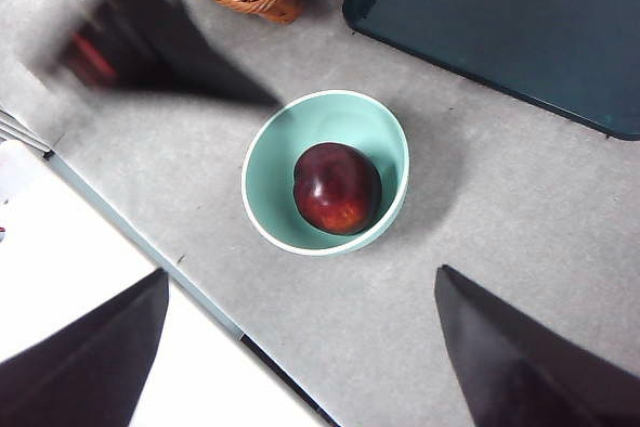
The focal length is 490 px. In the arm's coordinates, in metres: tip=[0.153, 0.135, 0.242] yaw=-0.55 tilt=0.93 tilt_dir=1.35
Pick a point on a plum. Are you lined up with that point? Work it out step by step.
Plum: pixel (336, 186)
Where the gripper would land if lowered straight down: (444, 370)
Error right in the image ≈ -0.045 m
Error up in the image ≈ 0.105 m
Image right, in the arm's axes = (cos(yaw), sin(yaw)) = (cos(-0.55), sin(-0.55)) = (0.853, -0.523)
Image up, in the arm's axes = (-sin(yaw), cos(yaw)) = (0.523, 0.853)
Move = error right × image right + error up × image up = -0.045 × (0.853, -0.523) + 0.105 × (0.523, 0.853) = (0.017, 0.113) m
Target = tip + move = (0.153, 0.135) + (0.017, 0.113) = (0.170, 0.248) m
Length of the move = √(0.017² + 0.113²) = 0.114 m
Lined up (within 0.02 m)? 0.114 ≥ 0.02, so no
